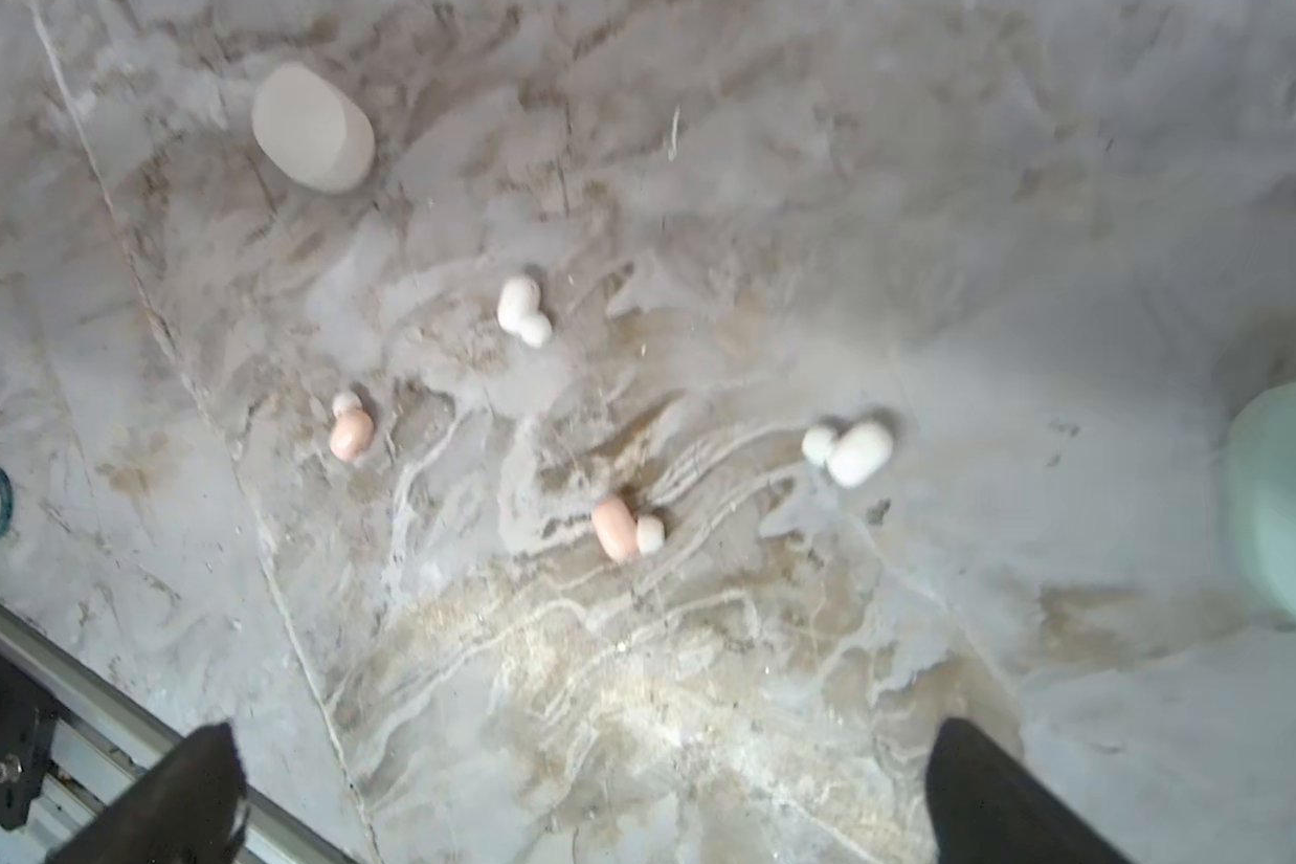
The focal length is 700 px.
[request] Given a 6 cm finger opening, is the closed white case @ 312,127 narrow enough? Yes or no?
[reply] yes
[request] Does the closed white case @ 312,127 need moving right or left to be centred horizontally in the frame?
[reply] right
